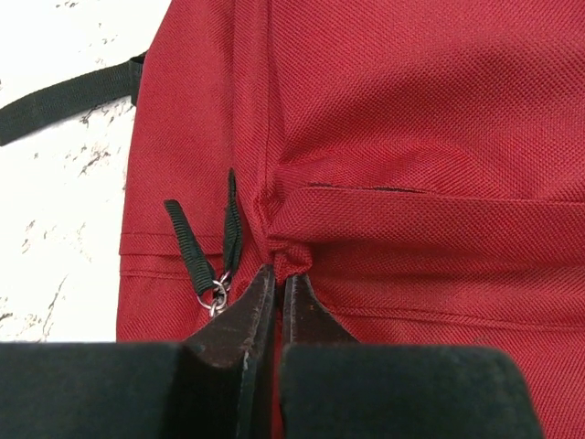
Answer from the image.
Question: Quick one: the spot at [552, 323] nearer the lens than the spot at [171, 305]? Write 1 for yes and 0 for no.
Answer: 1

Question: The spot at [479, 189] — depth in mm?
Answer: Somewhere near 132 mm.

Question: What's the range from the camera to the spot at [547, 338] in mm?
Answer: 145 mm, roughly.

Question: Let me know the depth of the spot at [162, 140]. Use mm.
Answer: Close to 198 mm.

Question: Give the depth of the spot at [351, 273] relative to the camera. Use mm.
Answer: Somewhere near 148 mm.

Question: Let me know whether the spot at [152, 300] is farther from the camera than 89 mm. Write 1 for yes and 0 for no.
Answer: 1

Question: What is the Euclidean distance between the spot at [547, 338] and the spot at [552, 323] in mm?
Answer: Approximately 6 mm.

